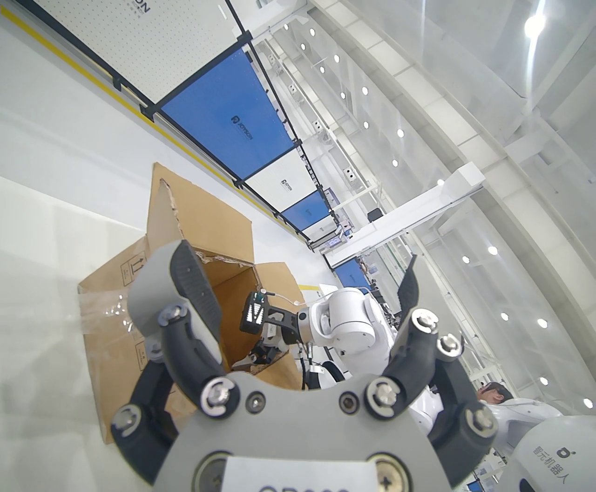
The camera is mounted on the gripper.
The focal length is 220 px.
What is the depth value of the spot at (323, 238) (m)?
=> 7.0
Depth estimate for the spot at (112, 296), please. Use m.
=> 0.3
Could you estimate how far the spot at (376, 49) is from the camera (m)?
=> 7.9
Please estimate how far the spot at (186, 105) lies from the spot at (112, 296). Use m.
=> 2.5
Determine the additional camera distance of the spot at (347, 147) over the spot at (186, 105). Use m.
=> 7.0
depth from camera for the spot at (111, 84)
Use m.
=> 1.7
